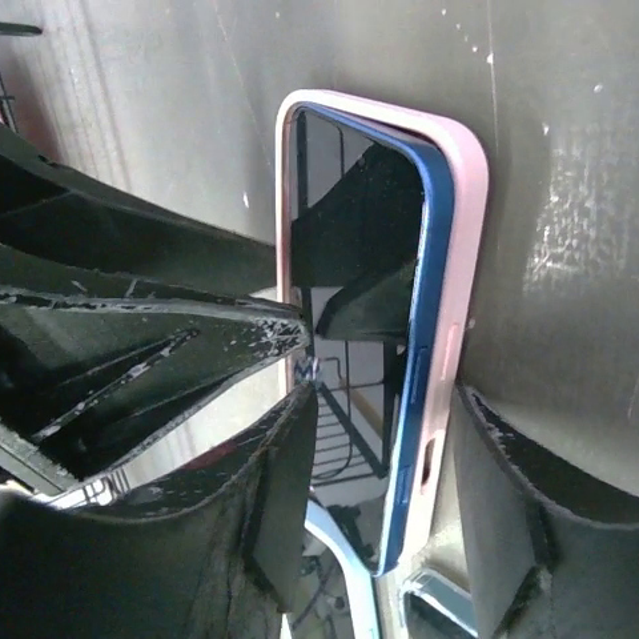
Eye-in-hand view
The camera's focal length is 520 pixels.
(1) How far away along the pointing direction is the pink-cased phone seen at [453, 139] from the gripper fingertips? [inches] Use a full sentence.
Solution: Only counting the approach direction, the pink-cased phone seen at [453, 139] is forward of the fingertip plane by 0.9 inches.
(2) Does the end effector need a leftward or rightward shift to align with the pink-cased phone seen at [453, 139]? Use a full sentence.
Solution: For alignment with the pink-cased phone seen at [453, 139], the direction of travel is right.
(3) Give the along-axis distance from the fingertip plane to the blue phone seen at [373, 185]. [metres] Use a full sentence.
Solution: The fingertips would draw level with the blue phone seen at [373, 185] after a forward move of 0.029 metres.
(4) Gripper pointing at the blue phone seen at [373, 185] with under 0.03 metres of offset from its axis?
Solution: No
